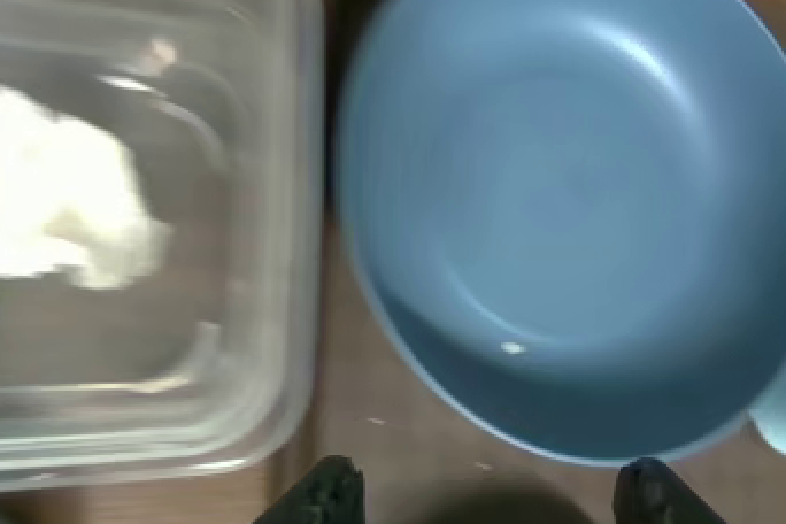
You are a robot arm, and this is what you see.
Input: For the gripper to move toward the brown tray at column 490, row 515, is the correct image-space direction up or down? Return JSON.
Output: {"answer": "down"}
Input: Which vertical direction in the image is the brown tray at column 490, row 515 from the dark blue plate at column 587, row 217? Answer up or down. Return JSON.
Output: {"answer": "down"}
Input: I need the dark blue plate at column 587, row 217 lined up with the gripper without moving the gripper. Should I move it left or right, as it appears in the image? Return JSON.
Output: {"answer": "left"}
